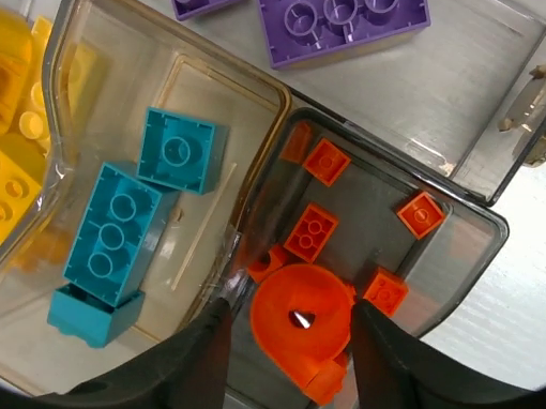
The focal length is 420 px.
To get the orange-red lego at (421,214) out of the picture by the longest sideways route, do I slide it left or right? Left
Would rotating the camera to the left push the orange-red lego at (421,214) further from the centre of view? Yes
